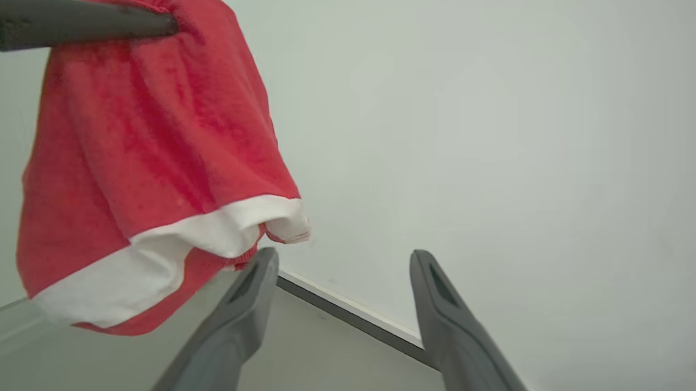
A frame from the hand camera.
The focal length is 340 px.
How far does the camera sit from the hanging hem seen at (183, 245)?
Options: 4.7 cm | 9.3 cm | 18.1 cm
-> 18.1 cm
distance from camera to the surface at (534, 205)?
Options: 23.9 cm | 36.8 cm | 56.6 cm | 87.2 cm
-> 56.6 cm
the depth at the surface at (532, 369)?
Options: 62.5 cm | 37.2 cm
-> 62.5 cm
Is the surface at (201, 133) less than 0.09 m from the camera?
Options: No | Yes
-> No
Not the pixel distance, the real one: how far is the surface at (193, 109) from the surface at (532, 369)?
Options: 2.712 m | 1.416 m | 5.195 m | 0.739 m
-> 0.739 m
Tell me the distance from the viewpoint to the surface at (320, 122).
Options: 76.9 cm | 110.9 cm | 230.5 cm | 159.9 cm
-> 76.9 cm
